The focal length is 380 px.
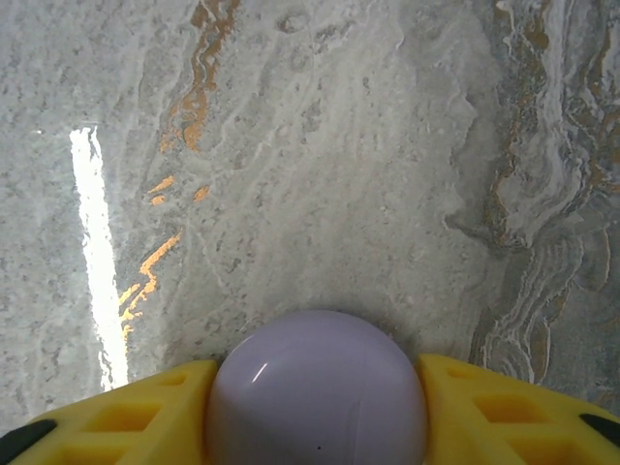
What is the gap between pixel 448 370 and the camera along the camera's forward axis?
82 millimetres

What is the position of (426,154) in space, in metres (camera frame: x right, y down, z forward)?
(0.029, -0.020, 0.096)

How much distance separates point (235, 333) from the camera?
0.313 feet

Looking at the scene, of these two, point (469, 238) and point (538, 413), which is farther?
point (469, 238)

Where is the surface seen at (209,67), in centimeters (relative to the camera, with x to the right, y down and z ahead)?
(-2.5, -4.0, 9.2)

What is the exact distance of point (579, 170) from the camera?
0.10 m

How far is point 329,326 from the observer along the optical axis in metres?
0.08

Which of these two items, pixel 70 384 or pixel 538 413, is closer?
pixel 538 413

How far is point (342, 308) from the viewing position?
96 millimetres

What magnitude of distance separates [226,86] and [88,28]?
36 mm

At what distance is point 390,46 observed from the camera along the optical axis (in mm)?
94

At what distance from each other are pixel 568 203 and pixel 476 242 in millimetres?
27

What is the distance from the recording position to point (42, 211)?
9.2cm

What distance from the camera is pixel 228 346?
95mm

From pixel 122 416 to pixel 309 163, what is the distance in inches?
2.65

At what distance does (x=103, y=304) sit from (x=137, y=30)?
0.07m
